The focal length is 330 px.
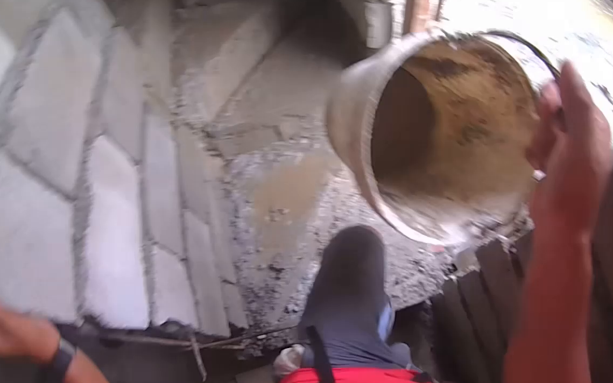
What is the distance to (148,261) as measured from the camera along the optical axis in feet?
2.201

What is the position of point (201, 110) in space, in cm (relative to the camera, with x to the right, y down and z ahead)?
(-40.8, -31.2, 121.0)

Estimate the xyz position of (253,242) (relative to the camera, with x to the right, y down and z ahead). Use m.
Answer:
(-0.213, 0.202, 1.312)

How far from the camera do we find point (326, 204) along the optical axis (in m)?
1.370

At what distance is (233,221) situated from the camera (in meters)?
1.349

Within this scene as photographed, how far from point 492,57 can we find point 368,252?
0.438 metres

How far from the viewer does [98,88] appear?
1.950 ft

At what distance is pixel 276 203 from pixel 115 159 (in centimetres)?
80.0

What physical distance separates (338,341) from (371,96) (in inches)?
16.33

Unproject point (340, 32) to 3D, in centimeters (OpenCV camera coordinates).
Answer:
(14.5, -73.6, 139.7)

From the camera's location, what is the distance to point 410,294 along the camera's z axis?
1174 mm

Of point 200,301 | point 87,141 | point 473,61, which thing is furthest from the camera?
point 200,301

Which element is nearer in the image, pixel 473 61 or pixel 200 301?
pixel 473 61

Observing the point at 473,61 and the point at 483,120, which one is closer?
the point at 473,61

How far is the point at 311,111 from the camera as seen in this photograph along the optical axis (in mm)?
1365

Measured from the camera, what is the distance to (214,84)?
48.87 inches

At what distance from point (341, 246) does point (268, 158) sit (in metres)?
0.879

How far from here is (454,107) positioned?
645 mm

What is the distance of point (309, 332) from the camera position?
1.682ft

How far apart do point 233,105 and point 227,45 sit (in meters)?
0.252

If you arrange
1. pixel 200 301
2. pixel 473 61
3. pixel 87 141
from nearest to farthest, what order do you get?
1. pixel 473 61
2. pixel 87 141
3. pixel 200 301

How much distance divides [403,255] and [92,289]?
1264mm
